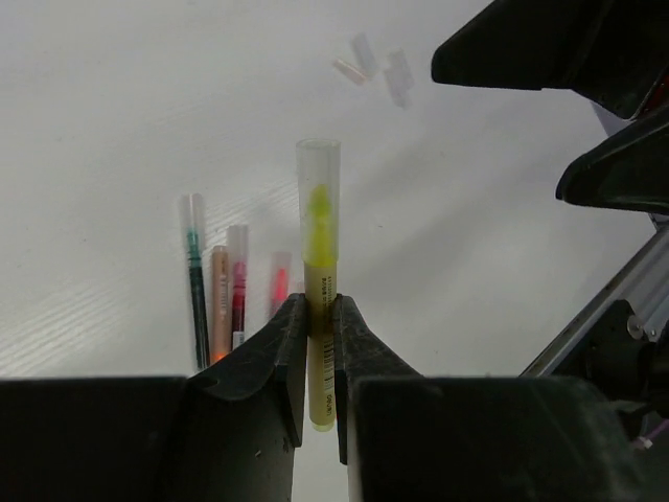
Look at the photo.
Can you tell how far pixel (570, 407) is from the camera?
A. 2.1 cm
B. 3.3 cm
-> B
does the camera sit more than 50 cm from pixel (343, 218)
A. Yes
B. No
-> B
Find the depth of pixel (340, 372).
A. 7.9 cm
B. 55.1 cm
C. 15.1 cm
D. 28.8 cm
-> A
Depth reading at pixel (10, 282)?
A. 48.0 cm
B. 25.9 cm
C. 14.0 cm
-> B
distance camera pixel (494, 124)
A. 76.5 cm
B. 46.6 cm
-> B
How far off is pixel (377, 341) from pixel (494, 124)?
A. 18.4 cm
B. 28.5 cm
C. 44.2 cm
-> C
